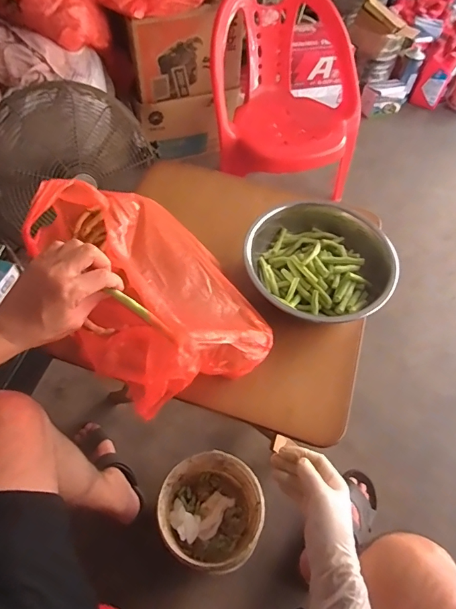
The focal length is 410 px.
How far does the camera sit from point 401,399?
1097 mm

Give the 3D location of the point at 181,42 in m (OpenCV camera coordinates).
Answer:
(-0.144, -0.806, 1.250)

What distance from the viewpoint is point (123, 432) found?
0.975 meters

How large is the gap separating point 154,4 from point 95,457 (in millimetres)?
1217

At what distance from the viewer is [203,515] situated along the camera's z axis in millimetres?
909

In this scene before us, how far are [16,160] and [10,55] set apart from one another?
28.7cm

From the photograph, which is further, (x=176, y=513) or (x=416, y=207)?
(x=416, y=207)

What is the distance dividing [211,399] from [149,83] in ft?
3.766

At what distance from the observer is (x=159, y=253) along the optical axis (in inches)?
23.11

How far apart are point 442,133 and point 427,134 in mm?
85

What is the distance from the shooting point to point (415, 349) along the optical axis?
47.23 inches

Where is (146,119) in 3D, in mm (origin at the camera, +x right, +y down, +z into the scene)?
(-283, -641, 1403)

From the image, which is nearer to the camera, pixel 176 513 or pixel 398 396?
pixel 176 513

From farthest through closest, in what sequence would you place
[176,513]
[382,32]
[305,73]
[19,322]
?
[382,32] > [305,73] > [176,513] > [19,322]

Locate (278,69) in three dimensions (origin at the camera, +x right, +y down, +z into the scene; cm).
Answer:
(17.2, -79.5, 137.3)

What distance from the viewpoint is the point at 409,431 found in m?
1.044

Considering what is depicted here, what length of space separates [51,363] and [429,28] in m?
2.148

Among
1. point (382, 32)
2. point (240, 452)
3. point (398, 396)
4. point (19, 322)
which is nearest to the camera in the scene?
point (19, 322)

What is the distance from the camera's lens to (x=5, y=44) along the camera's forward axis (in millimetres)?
1114

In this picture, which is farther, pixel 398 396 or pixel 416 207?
pixel 416 207

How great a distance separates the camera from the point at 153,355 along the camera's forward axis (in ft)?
1.519

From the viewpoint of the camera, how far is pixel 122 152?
1302 millimetres

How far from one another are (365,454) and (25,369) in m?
0.904
